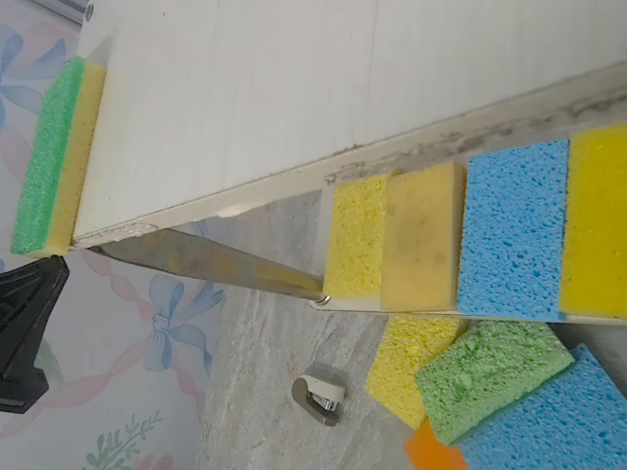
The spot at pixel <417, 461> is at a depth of 46 centimeters.
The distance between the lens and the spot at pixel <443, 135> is 11 centimeters.
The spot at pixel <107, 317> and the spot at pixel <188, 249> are 38 centimeters apart.
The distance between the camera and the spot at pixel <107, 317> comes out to 72 centimeters.
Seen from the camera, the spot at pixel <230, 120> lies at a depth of 18 centimeters.
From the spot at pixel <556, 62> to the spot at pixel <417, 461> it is 43 centimeters.
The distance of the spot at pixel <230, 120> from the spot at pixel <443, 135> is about 9 centimeters.
